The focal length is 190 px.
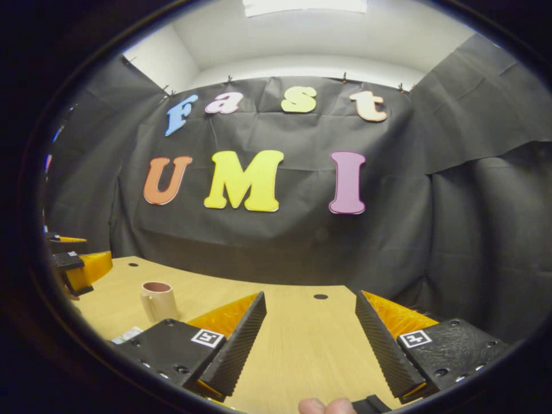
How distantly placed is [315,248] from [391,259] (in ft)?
1.085

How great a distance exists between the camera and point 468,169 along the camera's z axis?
16.02 inches

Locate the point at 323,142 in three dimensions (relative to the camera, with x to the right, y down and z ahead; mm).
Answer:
(213, -351, 810)

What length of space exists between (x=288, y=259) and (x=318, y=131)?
69.5 cm

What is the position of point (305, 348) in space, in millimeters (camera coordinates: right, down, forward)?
(39, 326, 267)

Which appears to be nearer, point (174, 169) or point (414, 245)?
point (414, 245)

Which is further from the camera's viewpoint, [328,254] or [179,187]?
[179,187]

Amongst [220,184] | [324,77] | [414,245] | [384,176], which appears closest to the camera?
[414,245]

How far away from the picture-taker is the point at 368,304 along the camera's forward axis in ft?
0.340

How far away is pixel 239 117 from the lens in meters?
0.930

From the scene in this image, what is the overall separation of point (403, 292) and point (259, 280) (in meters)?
0.632

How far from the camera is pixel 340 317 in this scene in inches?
15.84

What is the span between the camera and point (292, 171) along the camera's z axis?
79.1 centimetres

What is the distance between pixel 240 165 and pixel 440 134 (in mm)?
997

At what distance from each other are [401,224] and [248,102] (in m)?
1.130

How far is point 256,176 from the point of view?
814mm

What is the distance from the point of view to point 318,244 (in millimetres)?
709

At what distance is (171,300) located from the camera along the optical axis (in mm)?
352

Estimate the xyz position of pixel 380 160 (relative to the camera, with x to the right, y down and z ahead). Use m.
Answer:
(0.464, -0.249, 0.716)

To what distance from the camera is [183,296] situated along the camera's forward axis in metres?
0.490

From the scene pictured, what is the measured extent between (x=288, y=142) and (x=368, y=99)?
24.17 inches

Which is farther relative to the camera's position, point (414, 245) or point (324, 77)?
point (324, 77)

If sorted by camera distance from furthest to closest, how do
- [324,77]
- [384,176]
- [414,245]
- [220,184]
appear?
[324,77] → [220,184] → [384,176] → [414,245]
